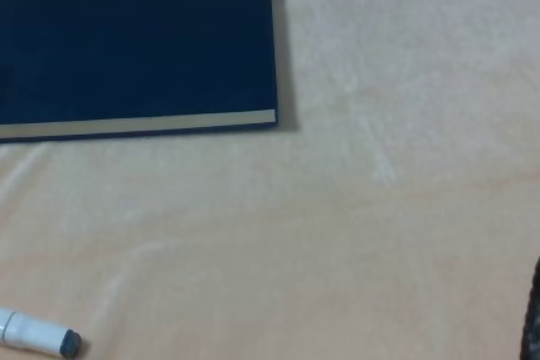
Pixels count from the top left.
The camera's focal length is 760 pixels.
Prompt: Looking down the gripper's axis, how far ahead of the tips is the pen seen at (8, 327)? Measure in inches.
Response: approximately 9 inches

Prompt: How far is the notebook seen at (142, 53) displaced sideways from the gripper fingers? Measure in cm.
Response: left by 3 centimetres

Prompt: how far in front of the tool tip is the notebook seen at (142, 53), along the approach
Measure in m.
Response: approximately 0.40 metres

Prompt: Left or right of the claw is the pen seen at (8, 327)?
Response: left

